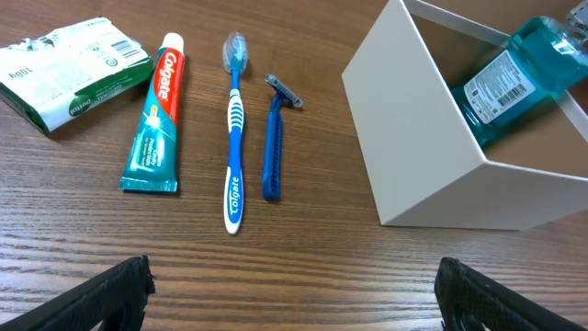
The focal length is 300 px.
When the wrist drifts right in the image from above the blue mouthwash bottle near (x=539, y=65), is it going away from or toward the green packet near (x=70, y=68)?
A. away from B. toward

A

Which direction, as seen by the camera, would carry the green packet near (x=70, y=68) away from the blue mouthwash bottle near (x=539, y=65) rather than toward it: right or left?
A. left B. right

A

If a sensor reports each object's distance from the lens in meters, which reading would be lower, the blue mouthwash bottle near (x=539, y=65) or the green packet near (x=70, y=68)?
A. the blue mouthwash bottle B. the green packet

B

